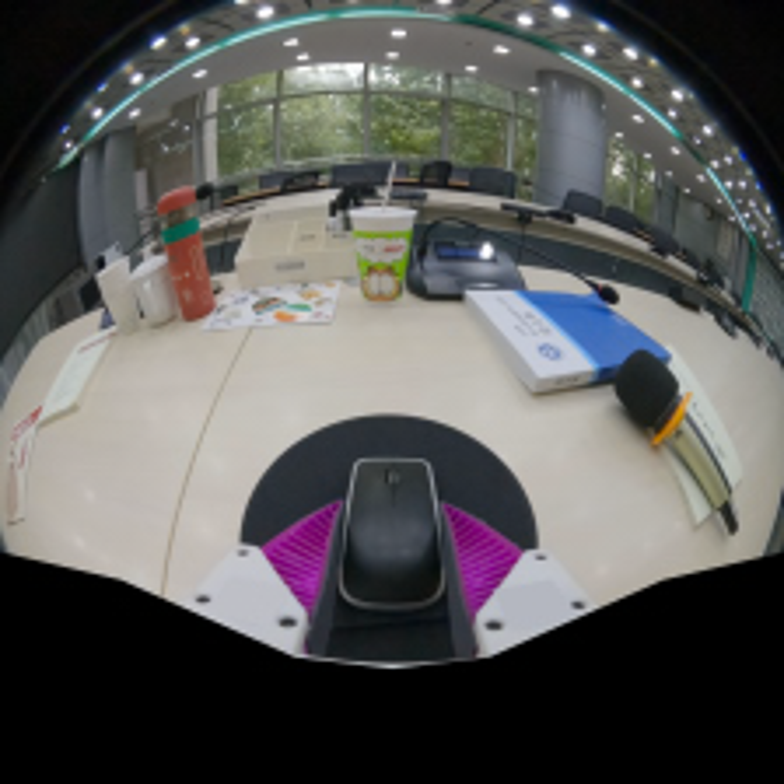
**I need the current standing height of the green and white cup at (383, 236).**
Approximately 13.4 cm

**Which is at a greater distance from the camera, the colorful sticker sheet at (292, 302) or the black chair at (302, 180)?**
The black chair

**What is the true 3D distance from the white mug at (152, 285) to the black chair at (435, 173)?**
Approximately 270.1 cm

